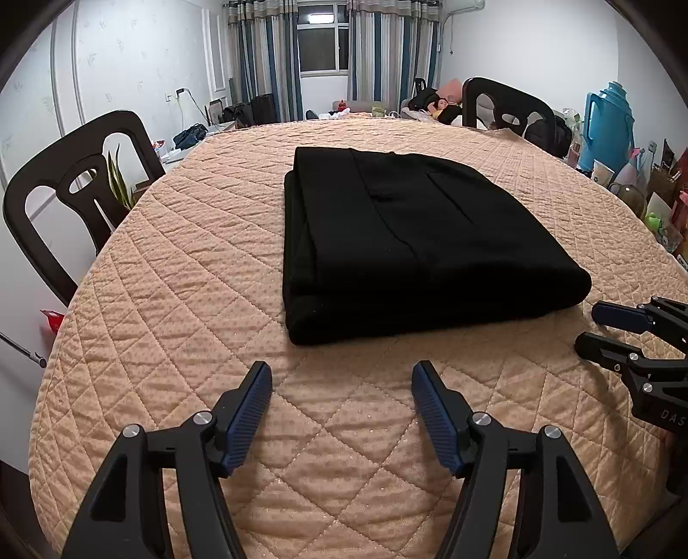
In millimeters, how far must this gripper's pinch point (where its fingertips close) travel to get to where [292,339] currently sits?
27

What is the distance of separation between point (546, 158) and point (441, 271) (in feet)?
2.183

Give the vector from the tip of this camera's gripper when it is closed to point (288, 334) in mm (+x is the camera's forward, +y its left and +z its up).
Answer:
(8, 27, 14)

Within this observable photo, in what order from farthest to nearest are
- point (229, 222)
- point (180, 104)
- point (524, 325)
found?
point (180, 104) > point (229, 222) > point (524, 325)

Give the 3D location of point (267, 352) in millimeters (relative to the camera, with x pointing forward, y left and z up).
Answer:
(131, 37, -29)

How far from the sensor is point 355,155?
213 millimetres

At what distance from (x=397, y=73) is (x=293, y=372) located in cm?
451.2

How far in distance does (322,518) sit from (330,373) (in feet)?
0.224

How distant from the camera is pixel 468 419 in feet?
0.236

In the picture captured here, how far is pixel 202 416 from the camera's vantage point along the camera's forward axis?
7.3cm

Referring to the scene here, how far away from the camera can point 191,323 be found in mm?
143

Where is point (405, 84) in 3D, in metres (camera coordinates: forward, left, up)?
(3.048, -1.012, 3.267)

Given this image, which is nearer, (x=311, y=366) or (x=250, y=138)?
(x=311, y=366)

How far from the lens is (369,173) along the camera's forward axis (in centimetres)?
20.2

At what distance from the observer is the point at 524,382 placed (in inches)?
4.45

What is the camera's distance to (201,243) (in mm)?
197

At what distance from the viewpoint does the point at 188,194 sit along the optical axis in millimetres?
271

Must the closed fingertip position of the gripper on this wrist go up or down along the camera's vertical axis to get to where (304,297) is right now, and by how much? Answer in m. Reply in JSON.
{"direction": "up", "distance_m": 0.034}

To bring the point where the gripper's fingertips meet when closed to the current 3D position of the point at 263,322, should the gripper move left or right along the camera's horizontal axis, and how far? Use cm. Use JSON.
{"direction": "left", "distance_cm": 4.2}

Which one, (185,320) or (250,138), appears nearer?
(185,320)

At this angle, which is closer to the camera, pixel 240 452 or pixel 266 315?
pixel 240 452

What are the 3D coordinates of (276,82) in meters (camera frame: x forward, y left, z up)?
(2.867, 0.925, 3.129)

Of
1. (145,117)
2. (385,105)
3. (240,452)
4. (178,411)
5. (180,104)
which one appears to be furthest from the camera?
(385,105)

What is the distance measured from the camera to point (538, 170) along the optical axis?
368 mm

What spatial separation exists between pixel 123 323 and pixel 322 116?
236.3 cm

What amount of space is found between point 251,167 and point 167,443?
33.8cm

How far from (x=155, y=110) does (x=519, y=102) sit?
2.306 metres
